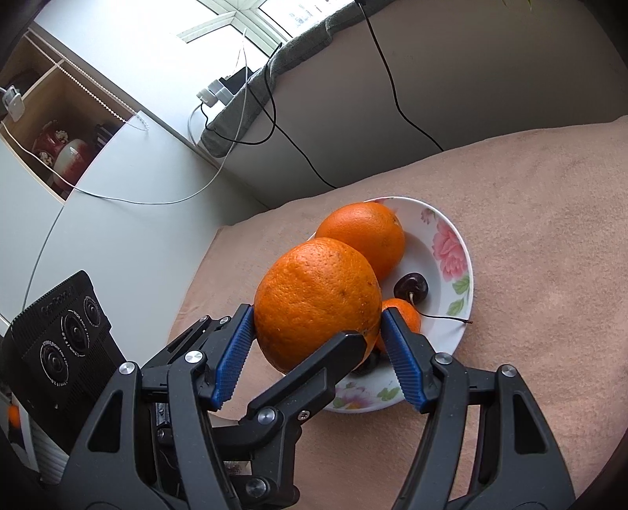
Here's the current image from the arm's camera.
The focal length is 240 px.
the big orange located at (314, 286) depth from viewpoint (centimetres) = 10.0
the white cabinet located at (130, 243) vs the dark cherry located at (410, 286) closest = dark cherry
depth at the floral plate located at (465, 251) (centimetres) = 13.0
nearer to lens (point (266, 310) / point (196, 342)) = point (266, 310)
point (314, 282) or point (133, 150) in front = point (314, 282)
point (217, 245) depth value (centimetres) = 54.5
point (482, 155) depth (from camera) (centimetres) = 18.6
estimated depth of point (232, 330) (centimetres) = 9.2
